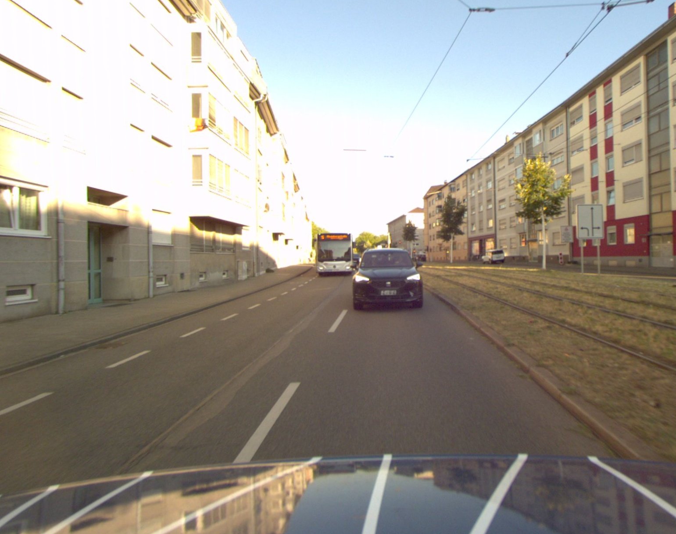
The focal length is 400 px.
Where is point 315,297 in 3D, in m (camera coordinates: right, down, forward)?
(-0.71, 1.13, 15.39)

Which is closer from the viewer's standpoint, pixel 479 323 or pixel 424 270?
pixel 479 323

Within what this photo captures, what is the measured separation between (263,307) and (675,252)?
85.8 ft

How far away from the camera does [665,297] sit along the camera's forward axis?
30.8 feet

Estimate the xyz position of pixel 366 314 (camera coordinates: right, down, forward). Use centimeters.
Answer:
(85, 126, 1078)

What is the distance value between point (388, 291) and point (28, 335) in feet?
26.0

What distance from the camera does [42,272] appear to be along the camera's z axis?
36.3 feet

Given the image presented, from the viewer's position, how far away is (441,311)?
10044mm

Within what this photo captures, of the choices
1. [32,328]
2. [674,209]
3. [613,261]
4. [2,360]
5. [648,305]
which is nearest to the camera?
[2,360]

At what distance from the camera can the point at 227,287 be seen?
65.8 feet

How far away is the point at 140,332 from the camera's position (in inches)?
376

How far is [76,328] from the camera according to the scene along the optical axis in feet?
32.7

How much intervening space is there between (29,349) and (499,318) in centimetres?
890

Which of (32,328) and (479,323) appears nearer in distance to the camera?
(479,323)

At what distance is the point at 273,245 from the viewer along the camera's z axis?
114 ft

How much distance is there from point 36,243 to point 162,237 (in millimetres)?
5337

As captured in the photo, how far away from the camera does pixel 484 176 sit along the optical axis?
58906 mm

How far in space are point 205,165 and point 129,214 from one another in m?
4.79

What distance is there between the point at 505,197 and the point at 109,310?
49547mm

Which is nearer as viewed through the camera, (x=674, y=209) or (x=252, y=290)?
(x=252, y=290)

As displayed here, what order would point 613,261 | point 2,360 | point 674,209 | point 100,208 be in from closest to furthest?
point 2,360
point 100,208
point 674,209
point 613,261

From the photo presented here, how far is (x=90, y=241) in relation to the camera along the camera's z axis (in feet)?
45.5

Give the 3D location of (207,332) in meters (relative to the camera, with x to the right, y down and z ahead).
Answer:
(-2.78, 1.43, 9.35)
